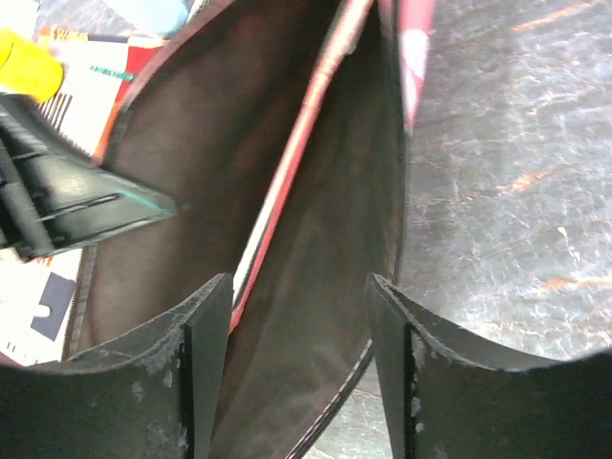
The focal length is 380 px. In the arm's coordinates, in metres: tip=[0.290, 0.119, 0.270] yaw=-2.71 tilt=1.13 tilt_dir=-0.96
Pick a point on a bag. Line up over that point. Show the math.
Bag: pixel (205, 121)
Where the gripper would land: (390, 304)
Gap right in the picture ~ -0.095 m
Gap up in the picture ~ 0.123 m
Picture right, in the arm's axes = (cos(yaw), sin(yaw)) = (cos(-2.71), sin(-2.71)) = (-0.908, -0.418)
Picture up, in the arm's axes = (-sin(yaw), cos(yaw)) = (0.418, -0.908)
Move = gap right * picture right + gap up * picture up = -0.095 * (-0.908, -0.418) + 0.123 * (0.418, -0.908) = (0.138, -0.072) m
New position = tip + move = (0.290, 0.119) + (0.138, -0.072) = (0.428, 0.047) m
Length of the move = sqrt(0.138**2 + (-0.072)**2) = 0.156 m
Already lined up (within 0.02 m)? 0.156 >= 0.02, so no
